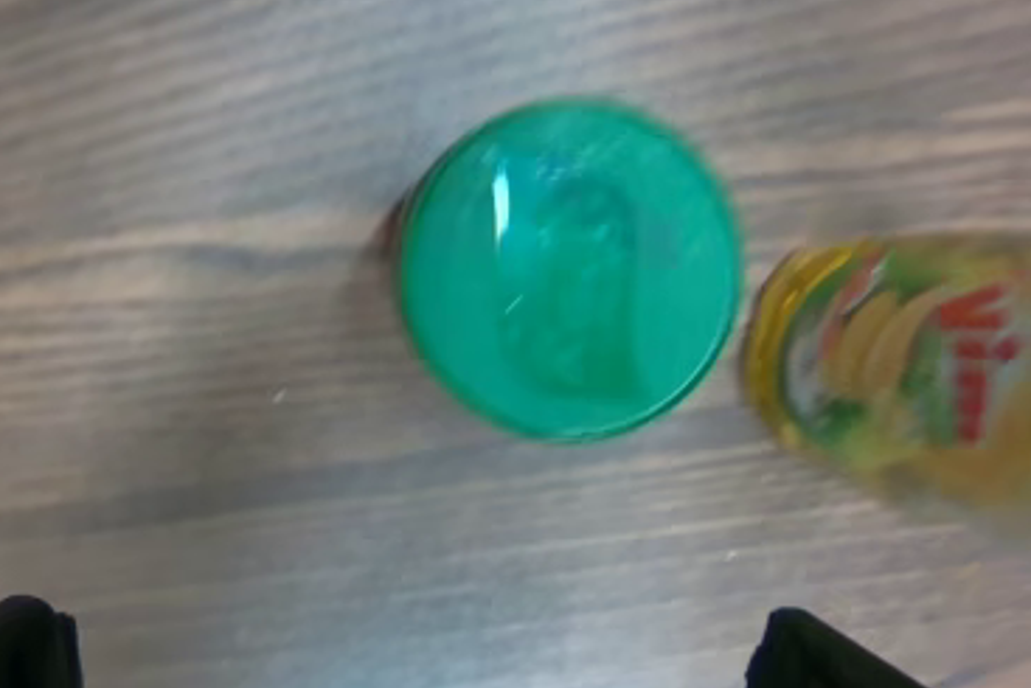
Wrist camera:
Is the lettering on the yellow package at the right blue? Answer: No, the lettering on the yellow package is red.
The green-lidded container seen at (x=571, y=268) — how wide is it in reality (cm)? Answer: 6.5cm
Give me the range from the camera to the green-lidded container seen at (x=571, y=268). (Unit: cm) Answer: 17.2cm
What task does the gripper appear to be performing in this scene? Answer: The gripper appears to be positioned above a tabletop, possibly in preparation for picking up an object.
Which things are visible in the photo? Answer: The photo shows a round, translucent green object, a yellow and green package bearing the word "Vim", a wood-grain surface, and two dark gripper fingertips.
